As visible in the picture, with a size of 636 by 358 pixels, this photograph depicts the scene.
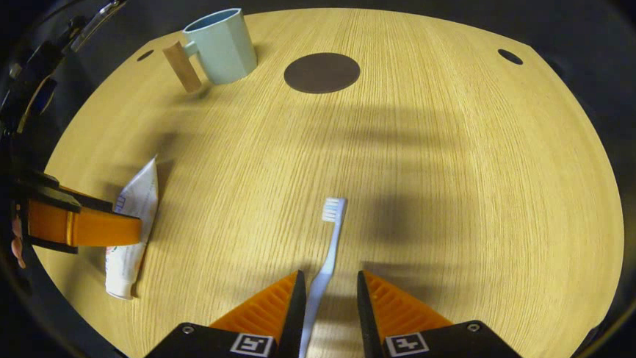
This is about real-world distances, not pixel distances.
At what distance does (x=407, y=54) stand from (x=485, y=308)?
1.136 feet

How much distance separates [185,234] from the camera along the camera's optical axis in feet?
0.595

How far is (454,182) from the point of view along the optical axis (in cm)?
17.8

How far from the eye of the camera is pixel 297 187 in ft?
0.629

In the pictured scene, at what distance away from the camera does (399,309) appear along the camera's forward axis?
0.094 meters

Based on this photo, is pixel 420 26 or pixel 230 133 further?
pixel 420 26

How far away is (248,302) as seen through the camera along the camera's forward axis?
0.106 meters

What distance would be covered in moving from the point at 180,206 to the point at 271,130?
0.399 feet

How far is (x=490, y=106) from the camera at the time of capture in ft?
0.703

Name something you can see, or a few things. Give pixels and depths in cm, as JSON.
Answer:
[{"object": "white toothbrush", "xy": [328, 266], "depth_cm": 15.9}, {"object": "cup", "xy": [219, 44], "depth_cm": 21.2}]

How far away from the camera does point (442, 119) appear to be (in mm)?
211

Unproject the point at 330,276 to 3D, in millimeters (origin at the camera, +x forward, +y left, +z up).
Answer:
(155, -8, -79)

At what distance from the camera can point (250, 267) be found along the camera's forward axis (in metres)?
0.164

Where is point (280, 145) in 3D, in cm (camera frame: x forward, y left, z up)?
(21.3, 3.5, 3.4)

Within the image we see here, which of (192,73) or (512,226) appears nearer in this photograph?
(512,226)

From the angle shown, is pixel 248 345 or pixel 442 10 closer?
pixel 248 345

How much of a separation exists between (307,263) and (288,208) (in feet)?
0.167
